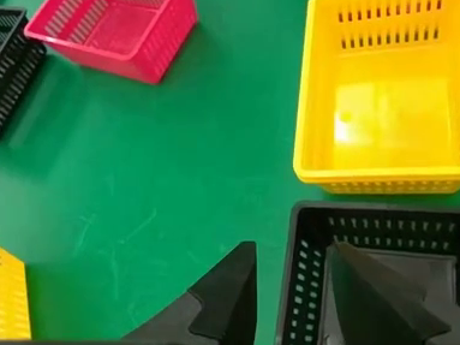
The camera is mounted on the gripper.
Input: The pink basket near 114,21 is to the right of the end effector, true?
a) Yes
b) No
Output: b
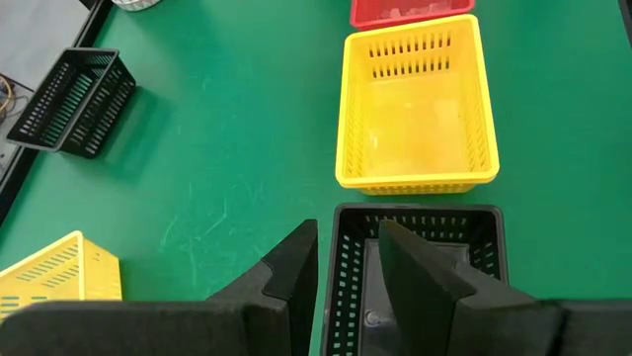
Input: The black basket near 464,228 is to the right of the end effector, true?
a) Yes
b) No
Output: a
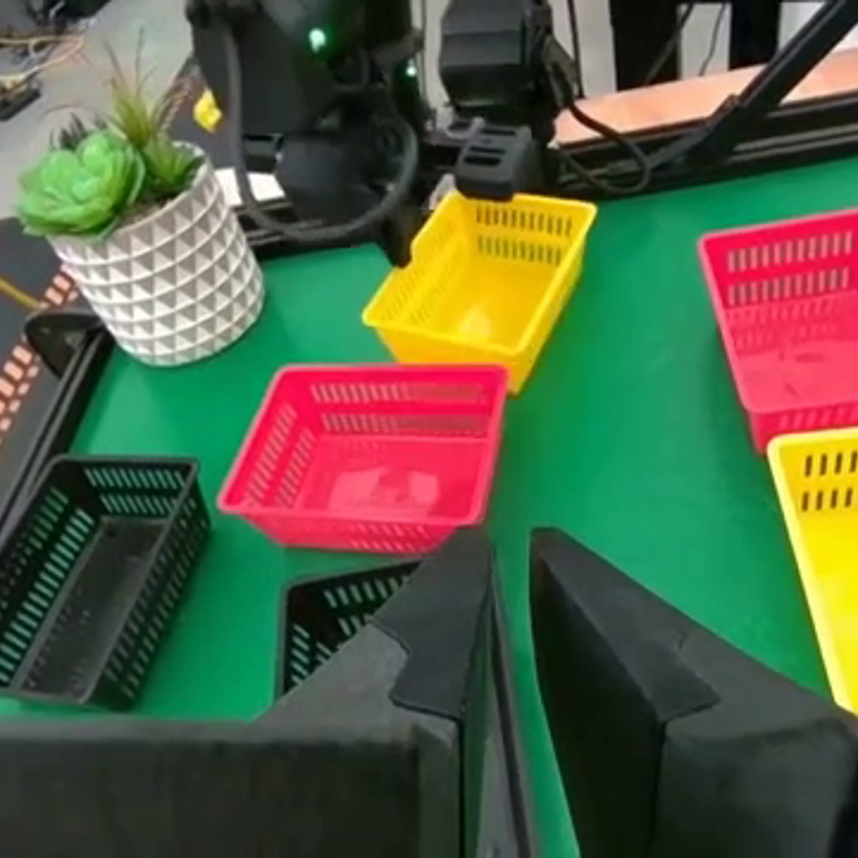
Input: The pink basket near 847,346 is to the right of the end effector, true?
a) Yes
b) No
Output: a
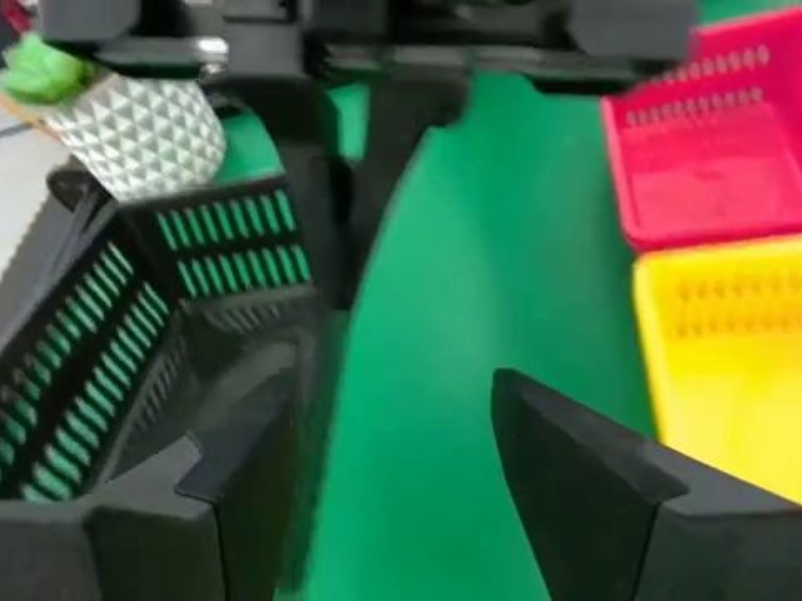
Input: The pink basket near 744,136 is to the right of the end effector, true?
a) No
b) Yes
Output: b
